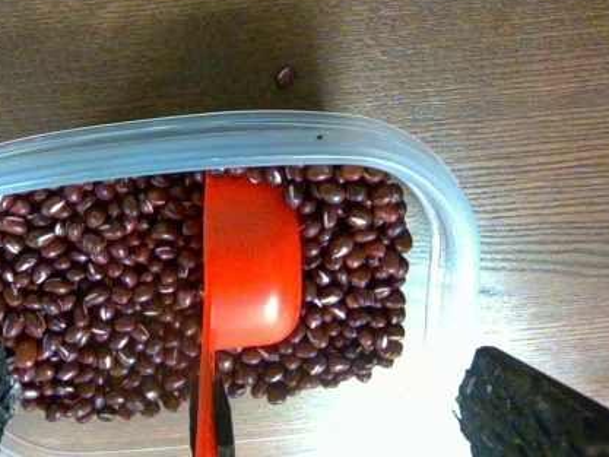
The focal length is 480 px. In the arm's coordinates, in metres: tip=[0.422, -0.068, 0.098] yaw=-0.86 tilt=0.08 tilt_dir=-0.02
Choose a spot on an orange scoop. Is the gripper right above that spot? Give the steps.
Orange scoop: pixel (251, 222)
Spot straight below the gripper: (234, 262)
Gap right in the picture: about 0.006 m
Gap up in the picture: about 0.010 m
Picture right, in the arm's axes = (cos(yaw), sin(yaw)) = (cos(-0.86), sin(-0.86)) = (0.652, -0.758)
Picture up, in the arm's axes = (-sin(yaw), cos(yaw)) = (0.758, 0.652)
Move = gap right * picture right + gap up * picture up = 0.006 * (0.652, -0.758) + 0.010 * (0.758, 0.652) = (0.011, 0.002) m
Target = tip + move = (0.422, -0.068) + (0.011, 0.002) = (0.433, -0.066) m
Distance to move = sqrt(0.011^2 + 0.002^2) = 0.011 m
Lined up (within 0.02 m)? 0.011 < 0.02, so yes
